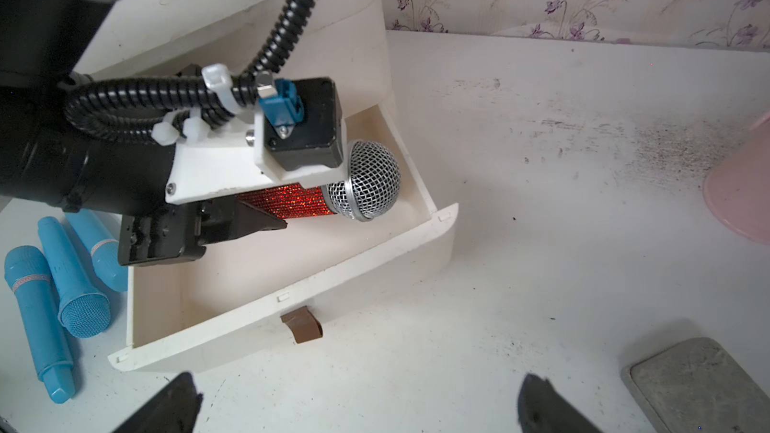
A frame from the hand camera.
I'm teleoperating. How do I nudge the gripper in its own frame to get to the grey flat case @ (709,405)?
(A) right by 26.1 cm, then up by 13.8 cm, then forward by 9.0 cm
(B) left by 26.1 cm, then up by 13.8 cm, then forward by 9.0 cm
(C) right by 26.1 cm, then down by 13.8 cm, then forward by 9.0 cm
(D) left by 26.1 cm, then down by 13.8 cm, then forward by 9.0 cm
C
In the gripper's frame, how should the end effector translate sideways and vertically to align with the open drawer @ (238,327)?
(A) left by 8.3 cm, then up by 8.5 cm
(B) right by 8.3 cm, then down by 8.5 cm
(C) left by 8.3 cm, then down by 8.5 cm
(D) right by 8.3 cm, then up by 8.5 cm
C
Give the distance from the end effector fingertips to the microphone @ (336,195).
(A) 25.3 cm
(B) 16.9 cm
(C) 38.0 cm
B
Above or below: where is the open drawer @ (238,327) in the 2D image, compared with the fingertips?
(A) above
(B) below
A
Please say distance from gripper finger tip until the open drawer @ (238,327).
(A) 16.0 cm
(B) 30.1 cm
A
